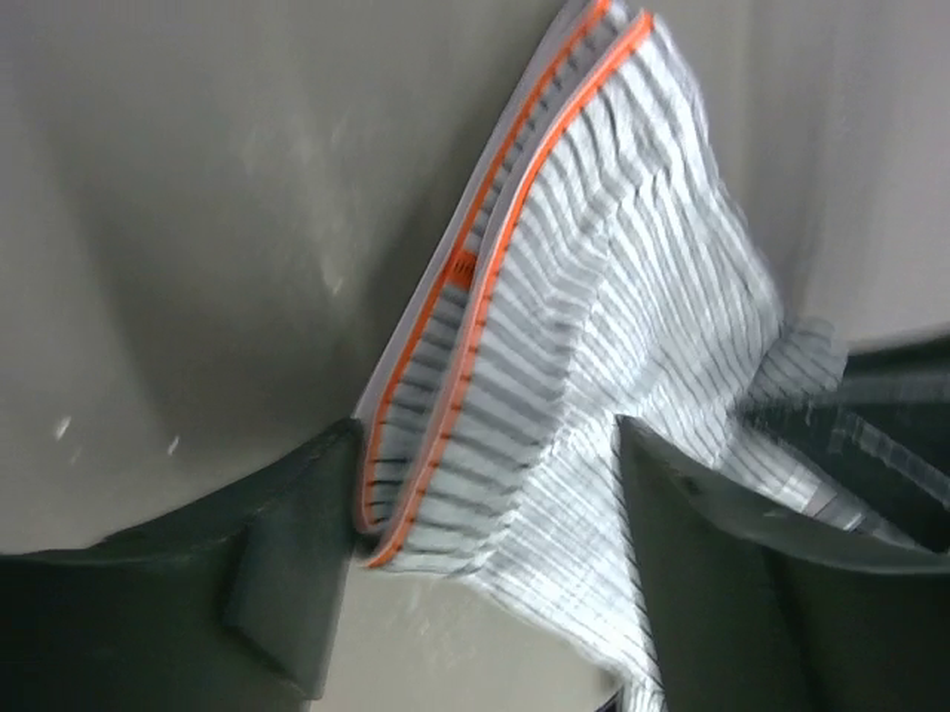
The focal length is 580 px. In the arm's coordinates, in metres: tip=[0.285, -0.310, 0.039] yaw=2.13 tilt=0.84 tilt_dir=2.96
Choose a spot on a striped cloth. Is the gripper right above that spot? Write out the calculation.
Striped cloth: at (595, 288)
Going straight down, the gripper lands at: (473, 424)
Error right in the picture ≈ 0.047 m
Error up in the picture ≈ 0.031 m
Picture right, in the arm's axes = (cos(yaw), sin(yaw)) = (cos(2.13), sin(2.13)) = (-0.531, 0.848)
Picture up, in the arm's axes = (-sin(yaw), cos(yaw)) = (-0.848, -0.531)
Move = error right × picture right + error up × picture up = 0.047 × (-0.531, 0.848) + 0.031 × (-0.848, -0.531) = (-0.051, 0.023) m
Target = tip + move = (0.285, -0.310) + (-0.051, 0.023) = (0.234, -0.287) m
Distance to move = √((-0.051)² + 0.023²) = 0.056 m
Lined up (within 0.02 m)? 0.056 ≥ 0.02, so no
